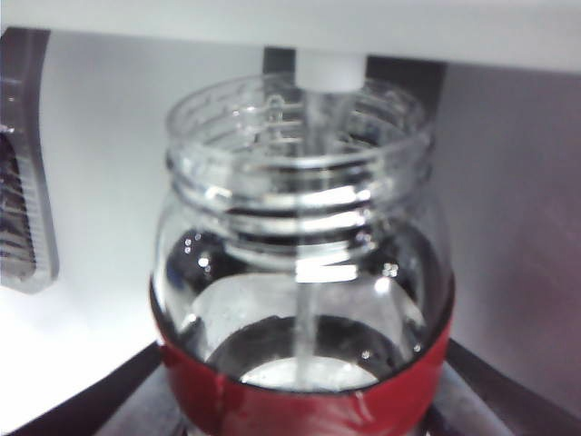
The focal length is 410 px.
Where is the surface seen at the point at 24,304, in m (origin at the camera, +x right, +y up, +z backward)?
(-0.132, -0.043, -0.201)

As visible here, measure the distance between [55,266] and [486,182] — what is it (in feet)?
0.44

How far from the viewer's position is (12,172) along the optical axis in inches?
4.77

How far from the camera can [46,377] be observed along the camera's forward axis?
0.23 metres

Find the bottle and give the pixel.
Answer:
(304, 273)

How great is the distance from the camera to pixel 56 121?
12.3cm

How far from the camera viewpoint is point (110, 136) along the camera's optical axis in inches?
5.00

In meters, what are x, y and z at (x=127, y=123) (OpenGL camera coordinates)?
(-0.050, 0.028, -0.125)

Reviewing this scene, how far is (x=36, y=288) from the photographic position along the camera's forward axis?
13.5 cm

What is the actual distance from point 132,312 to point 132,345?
29 millimetres

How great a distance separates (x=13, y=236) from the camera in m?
0.13

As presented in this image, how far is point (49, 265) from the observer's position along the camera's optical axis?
0.431 ft

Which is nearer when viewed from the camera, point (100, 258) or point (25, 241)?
point (25, 241)

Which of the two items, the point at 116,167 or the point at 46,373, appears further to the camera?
the point at 46,373

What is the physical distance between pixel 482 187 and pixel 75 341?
22.1 cm

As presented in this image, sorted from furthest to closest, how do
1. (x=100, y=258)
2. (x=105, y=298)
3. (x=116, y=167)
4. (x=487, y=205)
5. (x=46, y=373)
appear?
(x=46, y=373) > (x=105, y=298) > (x=100, y=258) > (x=116, y=167) > (x=487, y=205)

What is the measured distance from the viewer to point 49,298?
0.679ft
